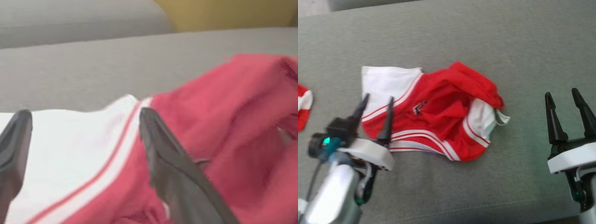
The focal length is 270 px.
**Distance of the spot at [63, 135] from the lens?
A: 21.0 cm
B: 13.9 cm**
A

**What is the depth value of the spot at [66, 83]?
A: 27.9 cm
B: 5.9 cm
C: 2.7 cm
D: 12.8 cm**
A

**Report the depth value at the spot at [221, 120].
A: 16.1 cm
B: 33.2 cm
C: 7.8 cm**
A

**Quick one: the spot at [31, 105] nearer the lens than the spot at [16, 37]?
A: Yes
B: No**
A

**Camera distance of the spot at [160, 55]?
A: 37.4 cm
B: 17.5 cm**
A

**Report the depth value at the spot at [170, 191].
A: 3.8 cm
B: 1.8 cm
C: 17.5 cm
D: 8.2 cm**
D

